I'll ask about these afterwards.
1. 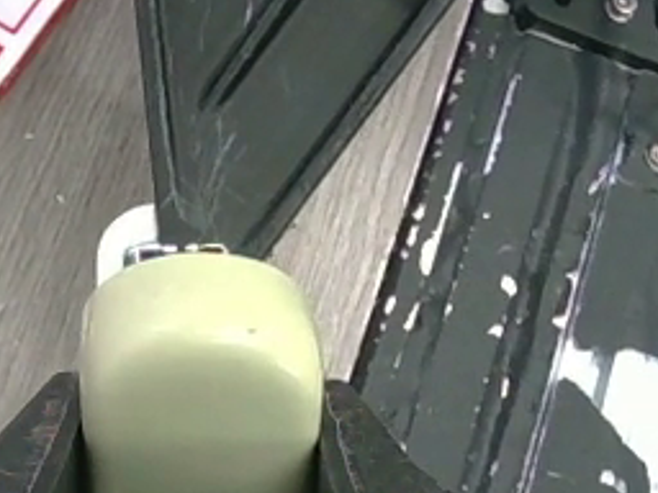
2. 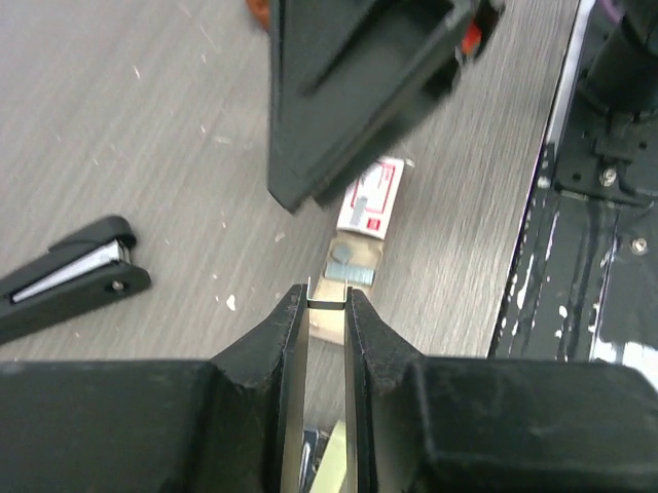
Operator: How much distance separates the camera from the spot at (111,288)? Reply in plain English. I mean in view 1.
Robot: 11.5 cm, roughly.
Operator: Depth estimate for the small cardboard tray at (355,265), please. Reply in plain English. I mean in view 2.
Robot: That's 30.6 cm.
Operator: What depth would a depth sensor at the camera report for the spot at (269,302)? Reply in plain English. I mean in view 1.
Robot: The camera is 11.4 cm from the spot at (269,302).
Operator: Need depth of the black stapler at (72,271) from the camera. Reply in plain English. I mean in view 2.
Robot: The depth is 31.8 cm.
